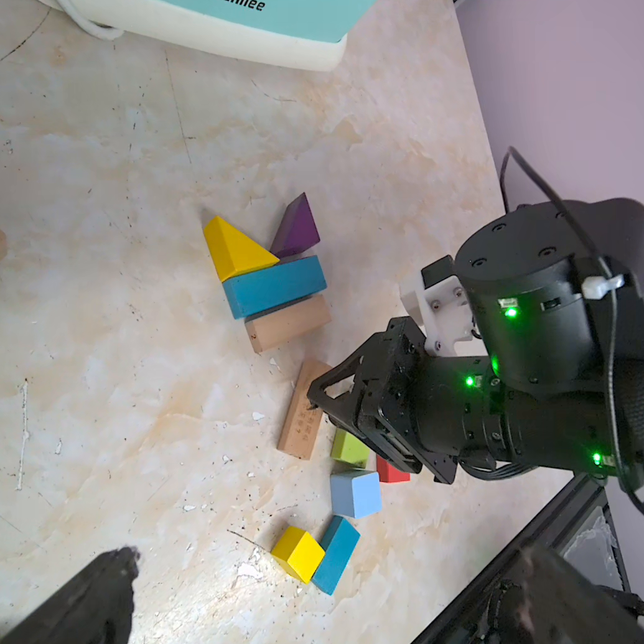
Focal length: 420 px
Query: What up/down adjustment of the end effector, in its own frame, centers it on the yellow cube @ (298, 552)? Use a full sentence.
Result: In the gripper's frame, the vertical correction needed to align with the yellow cube @ (298, 552) is 18.1 cm down.
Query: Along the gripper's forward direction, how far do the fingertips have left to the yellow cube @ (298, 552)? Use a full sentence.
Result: The gripper's remaining advance to be level with the yellow cube @ (298, 552) is 14.4 cm.
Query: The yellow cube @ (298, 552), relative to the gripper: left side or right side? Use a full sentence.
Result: Relative to the end effector, the yellow cube @ (298, 552) falls on the left.
